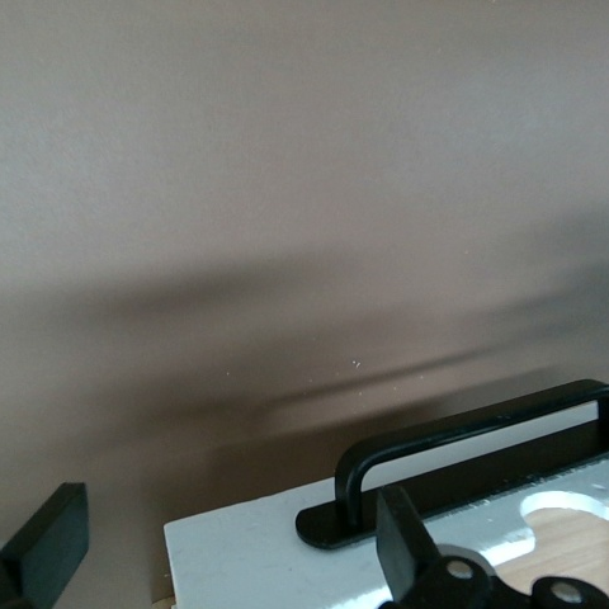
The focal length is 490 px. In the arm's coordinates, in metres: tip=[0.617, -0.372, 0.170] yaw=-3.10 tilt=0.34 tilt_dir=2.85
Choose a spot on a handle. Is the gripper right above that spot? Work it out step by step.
Handle: at (381, 449)
Where the gripper would land: (165, 356)
Error right in the image ~ 0.075 m
Error up in the image ~ -0.011 m
Image right, in the arm's axes = (cos(yaw), sin(yaw)) = (cos(-3.10), sin(-3.10)) = (-0.999, -0.042)
Image up, in the arm's axes = (-sin(yaw), cos(yaw)) = (0.042, -0.999)
Move = error right * image right + error up * image up = 0.075 * (-0.999, -0.042) + (-0.011) * (0.042, -0.999) = (-0.075, 0.008) m
New position = tip + move = (0.617, -0.372) + (-0.075, 0.008) = (0.542, -0.364) m
Length of the move = sqrt((-0.075)**2 + 0.008**2) = 0.075 m
Lined up (within 0.02 m)? 0.075 >= 0.02, so no
